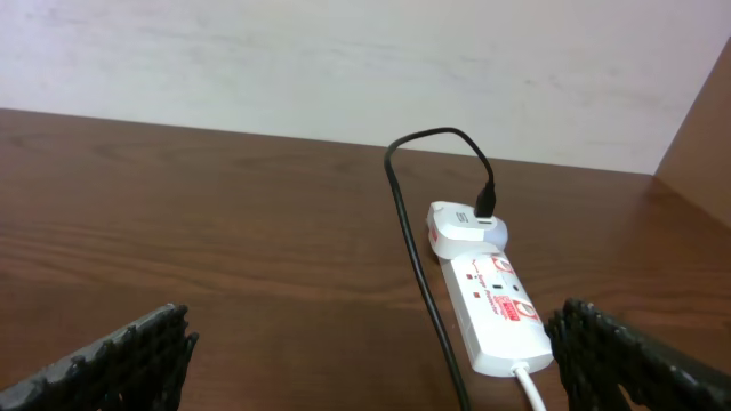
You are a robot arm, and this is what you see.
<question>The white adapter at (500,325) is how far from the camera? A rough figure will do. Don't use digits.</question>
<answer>Two hundred seventy-five millimetres.</answer>
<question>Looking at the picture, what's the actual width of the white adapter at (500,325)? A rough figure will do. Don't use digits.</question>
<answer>Sixty millimetres.</answer>
